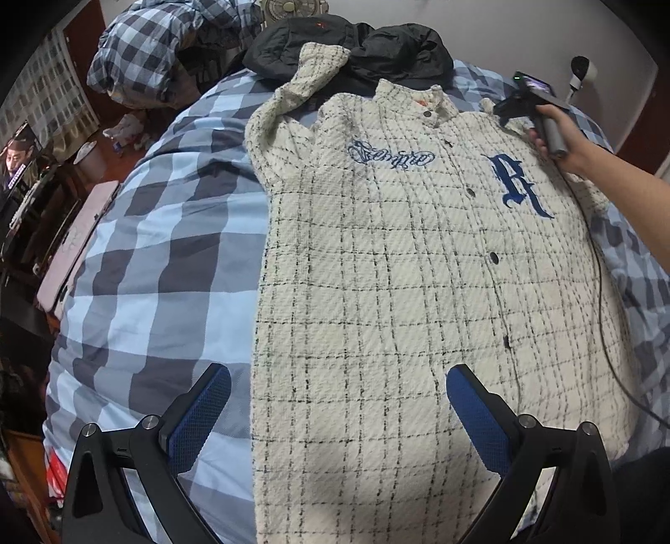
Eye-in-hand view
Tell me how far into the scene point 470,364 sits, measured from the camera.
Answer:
21.4 cm.
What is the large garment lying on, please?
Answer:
A bed with checked bedding
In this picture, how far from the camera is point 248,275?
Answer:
Approximately 26.0 cm.
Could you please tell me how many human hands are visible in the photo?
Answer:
One hand
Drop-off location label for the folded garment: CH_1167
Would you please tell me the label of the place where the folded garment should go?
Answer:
CH_1167
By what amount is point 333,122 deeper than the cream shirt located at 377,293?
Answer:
5.2 cm farther.
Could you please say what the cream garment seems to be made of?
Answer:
It seems to be made of a thick woven fabric, similar to tweed.
